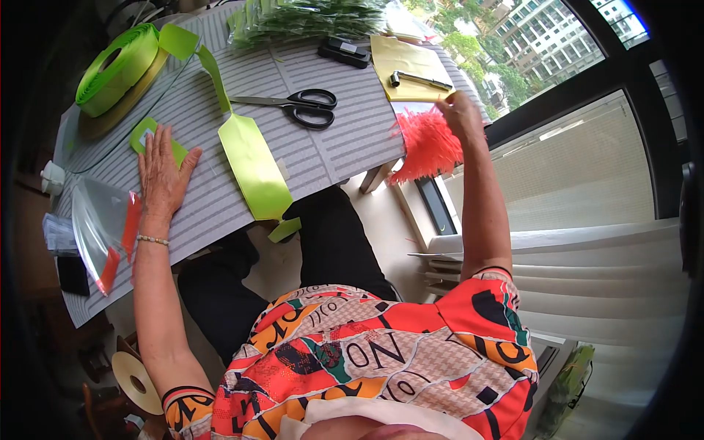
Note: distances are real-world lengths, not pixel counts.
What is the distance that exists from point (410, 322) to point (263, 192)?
0.873ft

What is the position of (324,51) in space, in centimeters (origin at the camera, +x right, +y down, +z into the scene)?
(-6.5, -35.0, 36.5)

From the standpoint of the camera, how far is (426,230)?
1.185 m

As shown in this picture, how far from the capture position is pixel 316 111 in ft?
1.106

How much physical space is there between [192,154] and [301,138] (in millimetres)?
176

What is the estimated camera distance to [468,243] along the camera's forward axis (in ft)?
1.095

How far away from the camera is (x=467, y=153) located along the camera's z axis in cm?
31.1

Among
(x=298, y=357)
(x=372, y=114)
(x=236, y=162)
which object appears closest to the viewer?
(x=298, y=357)

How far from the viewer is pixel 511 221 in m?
5.816

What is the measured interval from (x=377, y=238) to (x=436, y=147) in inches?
32.24

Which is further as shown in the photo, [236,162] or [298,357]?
[236,162]

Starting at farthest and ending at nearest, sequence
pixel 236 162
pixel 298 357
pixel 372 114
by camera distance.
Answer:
1. pixel 372 114
2. pixel 236 162
3. pixel 298 357

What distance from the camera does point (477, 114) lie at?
318 mm

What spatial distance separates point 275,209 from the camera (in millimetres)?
320

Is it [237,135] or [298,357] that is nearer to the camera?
[298,357]

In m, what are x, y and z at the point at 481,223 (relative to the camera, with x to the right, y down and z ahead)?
(0.188, 0.004, 0.298)

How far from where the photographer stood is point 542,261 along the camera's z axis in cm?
45.4

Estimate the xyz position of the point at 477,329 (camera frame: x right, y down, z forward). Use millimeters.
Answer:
(133, 118, 197)

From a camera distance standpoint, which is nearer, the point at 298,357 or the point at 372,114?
the point at 298,357

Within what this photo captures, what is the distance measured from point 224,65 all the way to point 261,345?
50.8 centimetres

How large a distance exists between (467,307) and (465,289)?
0.108ft

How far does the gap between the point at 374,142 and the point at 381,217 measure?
86.1 cm

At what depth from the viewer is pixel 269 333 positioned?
0.987ft
